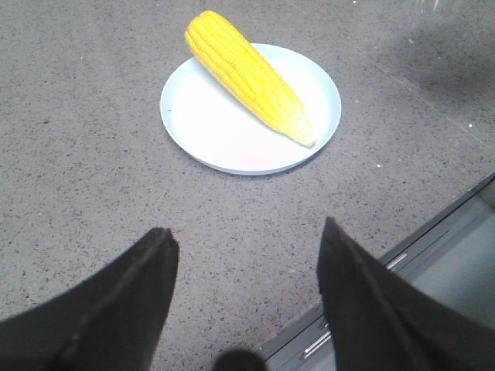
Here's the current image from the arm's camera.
Prompt: The corn near (x=215, y=42) width, in cm?
Response: I'd say 4.7 cm.

Prompt: real length of the corn near (x=215, y=42), in cm?
Response: Probably 18.1 cm.

Prompt: I'd like the distance from the camera to the plate near (x=206, y=121). Answer in cm.
Response: Somewhere near 39.1 cm.

